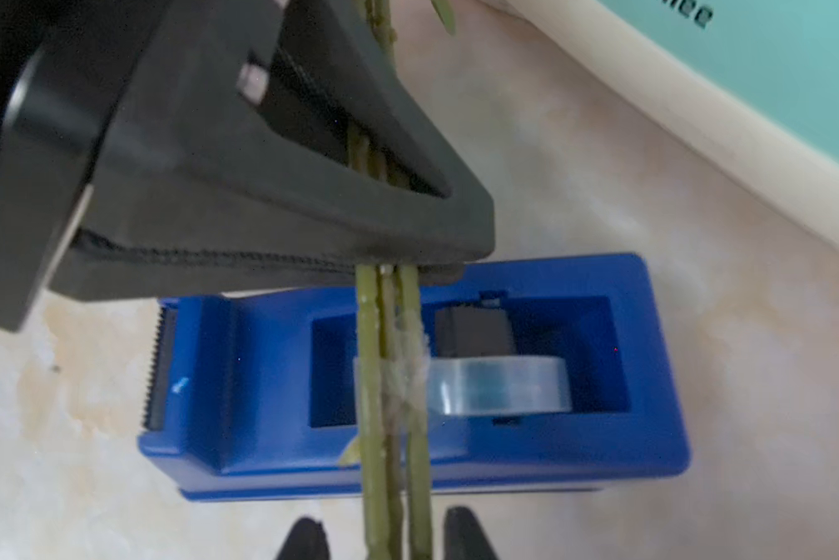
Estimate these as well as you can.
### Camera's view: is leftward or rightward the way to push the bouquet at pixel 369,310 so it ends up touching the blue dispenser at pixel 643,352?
Rightward.

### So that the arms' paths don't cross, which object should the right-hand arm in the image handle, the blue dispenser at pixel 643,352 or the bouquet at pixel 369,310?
The blue dispenser.

